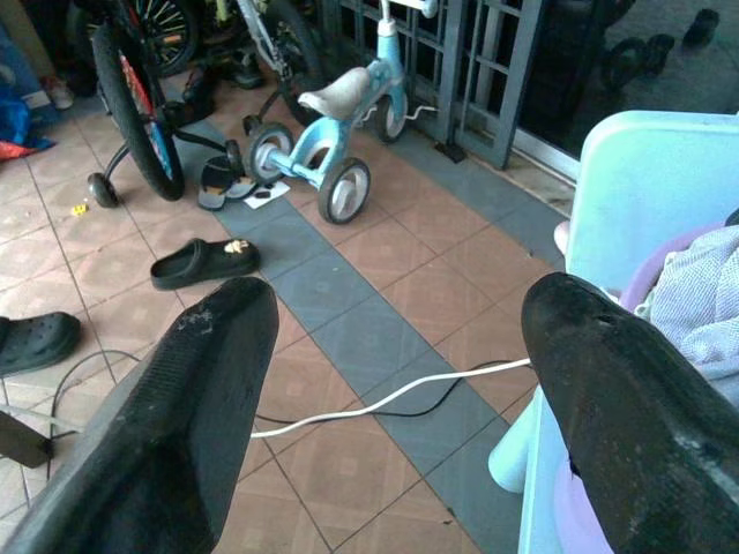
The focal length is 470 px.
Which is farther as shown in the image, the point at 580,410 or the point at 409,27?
the point at 409,27

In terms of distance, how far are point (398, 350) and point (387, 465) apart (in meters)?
0.23

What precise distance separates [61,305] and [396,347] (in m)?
0.78

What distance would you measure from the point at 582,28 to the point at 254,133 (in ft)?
2.71

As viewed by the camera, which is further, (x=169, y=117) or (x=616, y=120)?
(x=169, y=117)

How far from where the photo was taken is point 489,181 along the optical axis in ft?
4.21

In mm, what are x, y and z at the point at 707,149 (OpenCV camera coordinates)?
(250, -95, 344)

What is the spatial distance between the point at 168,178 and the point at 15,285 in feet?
1.45

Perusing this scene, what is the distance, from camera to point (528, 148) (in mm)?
1318

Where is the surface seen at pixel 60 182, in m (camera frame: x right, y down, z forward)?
(-0.905, -0.275, 1.351)

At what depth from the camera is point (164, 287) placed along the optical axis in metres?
1.09

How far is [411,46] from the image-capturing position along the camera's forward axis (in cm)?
131.0

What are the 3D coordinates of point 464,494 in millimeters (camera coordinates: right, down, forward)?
(159, 372, 795)

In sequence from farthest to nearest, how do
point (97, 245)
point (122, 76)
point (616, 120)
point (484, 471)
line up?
point (97, 245), point (122, 76), point (484, 471), point (616, 120)

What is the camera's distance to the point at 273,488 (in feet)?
2.66

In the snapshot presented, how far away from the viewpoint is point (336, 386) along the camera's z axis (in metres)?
0.93

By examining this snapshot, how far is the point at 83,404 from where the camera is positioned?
928 millimetres

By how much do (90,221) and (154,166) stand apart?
32.3 centimetres

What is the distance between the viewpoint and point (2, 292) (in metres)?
1.10

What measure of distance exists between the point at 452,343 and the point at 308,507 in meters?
0.42

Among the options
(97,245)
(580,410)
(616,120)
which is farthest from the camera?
(97,245)

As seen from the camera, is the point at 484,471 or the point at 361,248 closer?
the point at 484,471

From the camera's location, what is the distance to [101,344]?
101.2 centimetres
